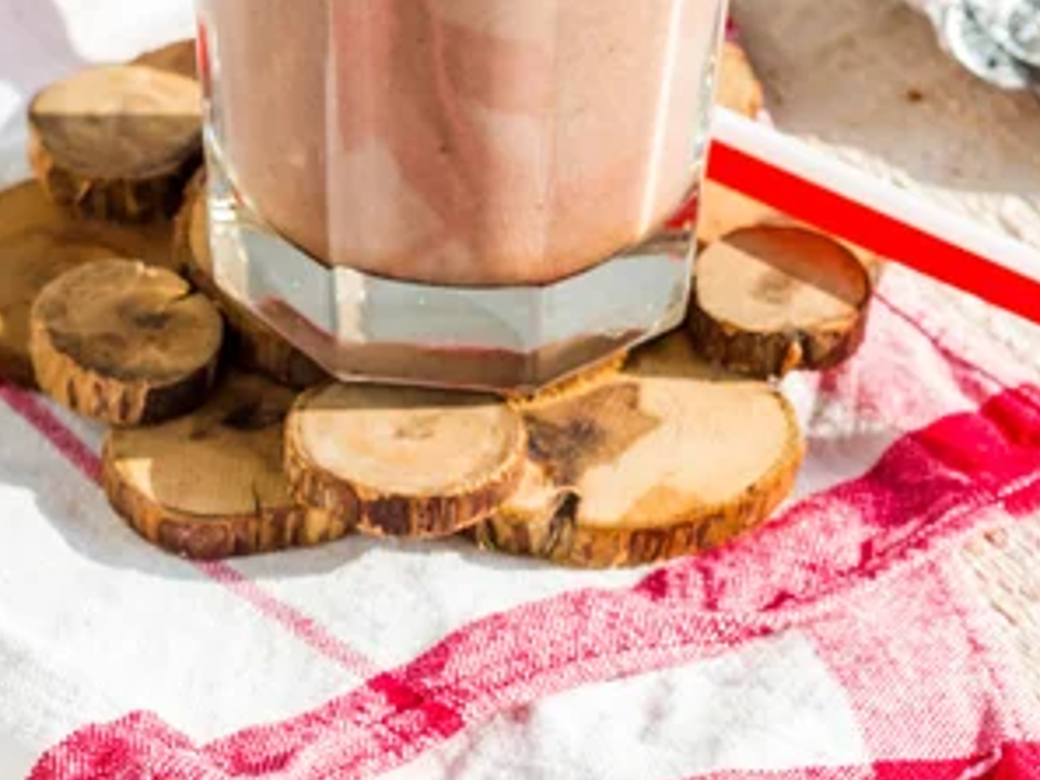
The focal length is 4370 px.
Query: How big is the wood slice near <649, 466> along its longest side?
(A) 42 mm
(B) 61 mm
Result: (A) 42 mm
